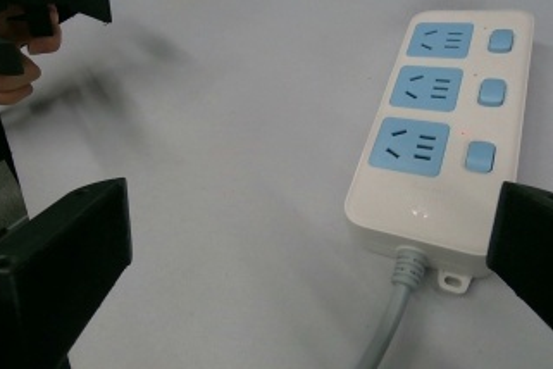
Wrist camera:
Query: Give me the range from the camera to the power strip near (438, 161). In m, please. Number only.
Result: 0.180
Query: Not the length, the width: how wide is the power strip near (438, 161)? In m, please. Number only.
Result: 0.068
